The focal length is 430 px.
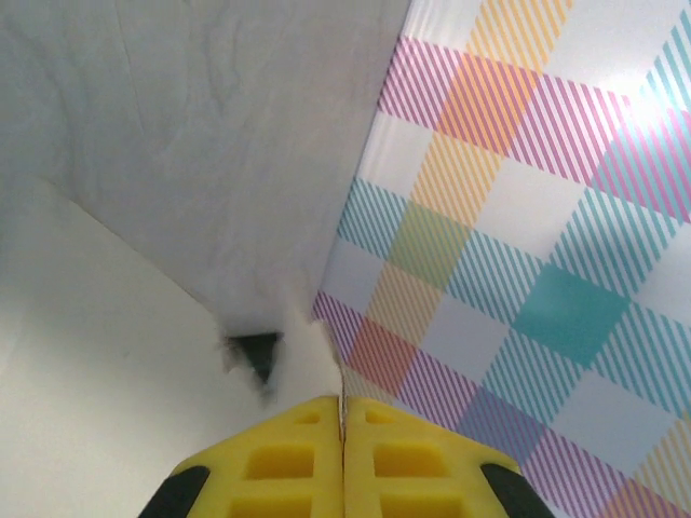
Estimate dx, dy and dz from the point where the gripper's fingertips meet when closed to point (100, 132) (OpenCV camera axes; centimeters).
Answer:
(-15.1, -11.6, 17.2)

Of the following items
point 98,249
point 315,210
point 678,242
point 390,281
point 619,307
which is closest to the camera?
point 98,249

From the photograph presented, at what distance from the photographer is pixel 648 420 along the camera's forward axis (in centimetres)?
43.5

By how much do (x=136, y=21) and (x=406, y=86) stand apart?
32.7 centimetres

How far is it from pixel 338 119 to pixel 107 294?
0.293 metres

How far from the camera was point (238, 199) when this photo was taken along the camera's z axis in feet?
1.294

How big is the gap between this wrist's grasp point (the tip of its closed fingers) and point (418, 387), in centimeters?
51.1

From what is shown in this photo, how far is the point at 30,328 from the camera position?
0.913ft

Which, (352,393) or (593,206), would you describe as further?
(352,393)

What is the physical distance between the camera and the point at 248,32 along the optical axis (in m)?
0.320

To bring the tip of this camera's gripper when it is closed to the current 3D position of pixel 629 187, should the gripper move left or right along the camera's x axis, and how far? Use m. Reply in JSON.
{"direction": "right", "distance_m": 0.280}

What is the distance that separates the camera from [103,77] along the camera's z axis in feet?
0.821

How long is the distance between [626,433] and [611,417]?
2.1 centimetres

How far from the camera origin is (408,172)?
522 millimetres

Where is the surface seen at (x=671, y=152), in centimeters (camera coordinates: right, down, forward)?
(30.4, -9.9, 38.5)

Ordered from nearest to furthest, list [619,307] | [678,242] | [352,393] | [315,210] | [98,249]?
[98,249], [678,242], [619,307], [315,210], [352,393]

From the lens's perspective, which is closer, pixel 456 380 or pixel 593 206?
pixel 593 206

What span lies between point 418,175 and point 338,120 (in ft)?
0.394

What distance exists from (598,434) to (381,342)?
0.272 m

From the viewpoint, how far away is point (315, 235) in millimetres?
542

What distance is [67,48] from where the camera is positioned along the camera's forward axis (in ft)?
0.753

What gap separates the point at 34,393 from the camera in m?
0.285

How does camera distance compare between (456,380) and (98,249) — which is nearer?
(98,249)

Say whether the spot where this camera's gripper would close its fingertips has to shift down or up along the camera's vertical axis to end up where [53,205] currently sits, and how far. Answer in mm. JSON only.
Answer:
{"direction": "up", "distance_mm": 69}

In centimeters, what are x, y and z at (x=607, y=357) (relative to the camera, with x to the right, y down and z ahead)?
(28.3, 10.3, 44.4)

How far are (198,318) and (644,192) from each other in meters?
0.444

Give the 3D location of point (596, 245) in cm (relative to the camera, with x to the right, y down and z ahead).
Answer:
(26.3, -1.5, 43.1)
